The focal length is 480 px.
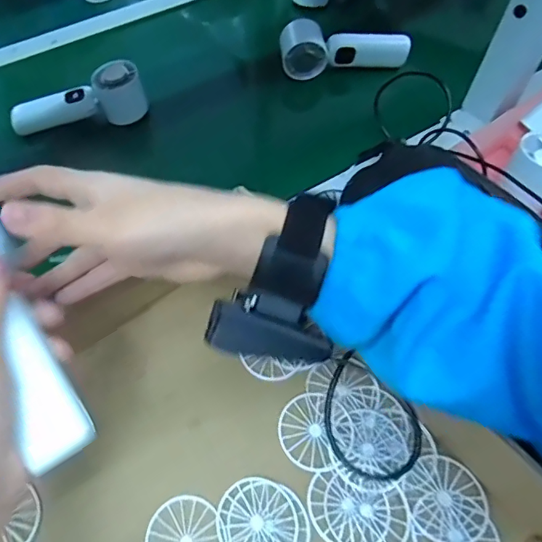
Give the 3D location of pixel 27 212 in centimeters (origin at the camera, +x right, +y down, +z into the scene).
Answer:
(-12.1, -2.9, 22.5)

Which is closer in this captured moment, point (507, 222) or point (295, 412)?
point (507, 222)

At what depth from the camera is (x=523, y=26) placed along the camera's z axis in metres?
0.474

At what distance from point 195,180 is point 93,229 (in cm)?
72.3

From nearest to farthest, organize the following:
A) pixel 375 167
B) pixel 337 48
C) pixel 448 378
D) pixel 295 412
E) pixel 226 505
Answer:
pixel 448 378, pixel 226 505, pixel 295 412, pixel 375 167, pixel 337 48

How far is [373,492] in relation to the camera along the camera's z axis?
34.4 cm

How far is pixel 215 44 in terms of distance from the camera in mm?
838

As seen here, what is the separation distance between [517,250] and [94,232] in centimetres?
20.9

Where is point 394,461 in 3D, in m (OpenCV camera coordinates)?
(0.079, 0.124, 0.354)

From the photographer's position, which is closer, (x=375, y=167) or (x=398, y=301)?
(x=398, y=301)

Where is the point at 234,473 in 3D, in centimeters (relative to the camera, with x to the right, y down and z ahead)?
(-3.2, 15.9, 40.5)

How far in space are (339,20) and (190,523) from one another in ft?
2.741

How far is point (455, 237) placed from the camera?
0.246 metres

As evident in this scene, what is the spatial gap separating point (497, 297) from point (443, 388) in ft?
0.173

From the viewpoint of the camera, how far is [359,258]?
0.249 m

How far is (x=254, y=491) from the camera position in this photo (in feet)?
1.115

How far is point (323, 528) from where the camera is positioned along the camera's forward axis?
0.333 m

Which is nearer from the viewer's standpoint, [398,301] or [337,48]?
[398,301]

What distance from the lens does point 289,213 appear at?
0.268m

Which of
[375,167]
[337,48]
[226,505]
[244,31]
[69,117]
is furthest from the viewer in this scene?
[244,31]

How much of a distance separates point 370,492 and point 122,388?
0.193 meters

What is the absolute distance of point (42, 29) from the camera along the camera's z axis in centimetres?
64.1

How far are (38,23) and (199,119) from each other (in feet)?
1.113
